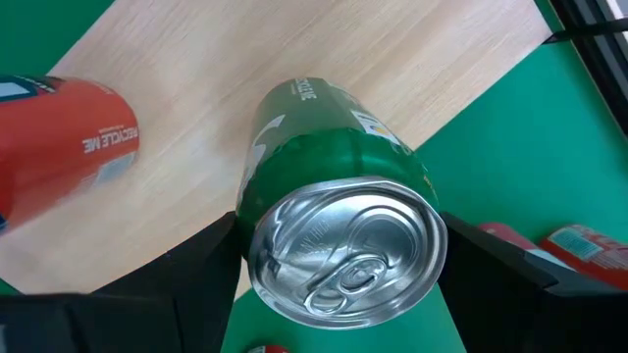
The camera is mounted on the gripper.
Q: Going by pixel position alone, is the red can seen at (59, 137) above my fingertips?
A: Yes.
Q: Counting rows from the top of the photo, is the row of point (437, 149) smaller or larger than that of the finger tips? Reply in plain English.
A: The row number is smaller for point (437, 149).
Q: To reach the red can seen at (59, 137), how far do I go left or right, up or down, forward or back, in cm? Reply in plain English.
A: 11.6 centimeters left, 2.4 centimeters up and 3.3 centimeters forward from the fingertips.
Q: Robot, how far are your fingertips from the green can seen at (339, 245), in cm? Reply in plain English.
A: Close to 2.3 centimeters.
